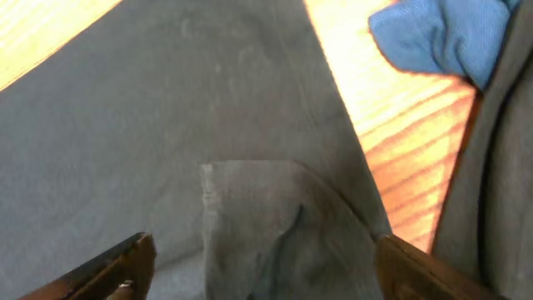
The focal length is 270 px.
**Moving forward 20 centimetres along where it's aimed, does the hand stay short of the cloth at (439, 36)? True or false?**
False.

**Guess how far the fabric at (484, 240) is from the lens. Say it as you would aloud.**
Twelve centimetres.

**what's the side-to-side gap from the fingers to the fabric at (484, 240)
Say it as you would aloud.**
Ten centimetres to the right.

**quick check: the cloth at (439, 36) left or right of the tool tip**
Right.

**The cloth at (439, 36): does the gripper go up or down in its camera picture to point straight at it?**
Up.

